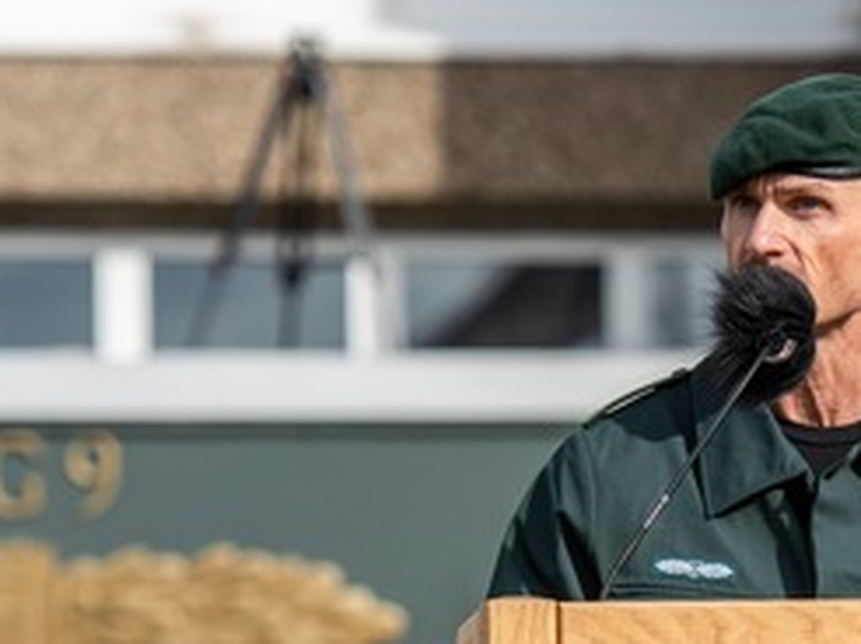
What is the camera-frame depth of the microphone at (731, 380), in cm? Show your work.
Opposite edges: (739, 267), (610, 598)
Actual size parallel to the image plane: about 32.5 cm
Apparent size = sqrt((739 - 610)^2 + (598 - 267)^2) = 355 px
Focal length: about 6500 px
Distance = focal length * actual size / apparent size = 6500 * 32.5 / 355 = 595.1 cm
